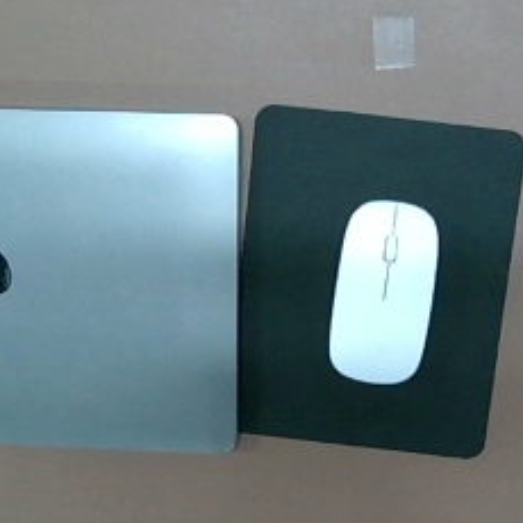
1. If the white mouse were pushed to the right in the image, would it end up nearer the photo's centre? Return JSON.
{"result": "no"}
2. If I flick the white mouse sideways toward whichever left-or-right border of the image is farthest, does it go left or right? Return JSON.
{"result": "left"}
